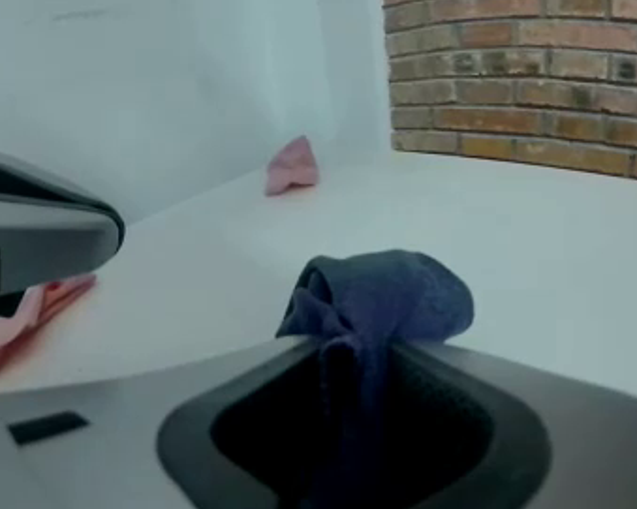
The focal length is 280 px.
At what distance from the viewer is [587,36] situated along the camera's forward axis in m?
0.27

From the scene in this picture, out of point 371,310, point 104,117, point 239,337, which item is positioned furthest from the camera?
point 104,117

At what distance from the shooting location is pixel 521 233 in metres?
0.20

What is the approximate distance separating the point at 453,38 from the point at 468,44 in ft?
0.12

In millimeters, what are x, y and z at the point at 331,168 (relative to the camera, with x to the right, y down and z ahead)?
(19, -134, 425)

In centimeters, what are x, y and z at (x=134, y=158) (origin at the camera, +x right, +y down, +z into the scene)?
(-30.0, -14.1, 40.3)

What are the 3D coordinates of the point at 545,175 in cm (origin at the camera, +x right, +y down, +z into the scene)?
(28.8, -9.0, 28.1)

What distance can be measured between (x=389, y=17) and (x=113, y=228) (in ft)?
2.22

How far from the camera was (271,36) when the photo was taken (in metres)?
0.48

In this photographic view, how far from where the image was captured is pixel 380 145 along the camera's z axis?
640mm

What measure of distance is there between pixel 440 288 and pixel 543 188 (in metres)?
0.26

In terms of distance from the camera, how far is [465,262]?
0.631ft

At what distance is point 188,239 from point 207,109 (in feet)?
0.98

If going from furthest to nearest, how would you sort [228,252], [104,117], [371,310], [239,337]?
[104,117] > [228,252] > [239,337] > [371,310]

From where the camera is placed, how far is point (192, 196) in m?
0.50

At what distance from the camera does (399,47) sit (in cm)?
50.8

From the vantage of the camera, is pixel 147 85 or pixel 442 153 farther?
pixel 442 153

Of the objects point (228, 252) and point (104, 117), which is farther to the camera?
point (104, 117)

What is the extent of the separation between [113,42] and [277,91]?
1.088ft

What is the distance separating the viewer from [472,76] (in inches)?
17.53

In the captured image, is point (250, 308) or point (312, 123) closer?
point (250, 308)

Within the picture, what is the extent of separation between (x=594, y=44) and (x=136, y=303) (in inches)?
29.20

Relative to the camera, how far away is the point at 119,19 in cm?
30.0
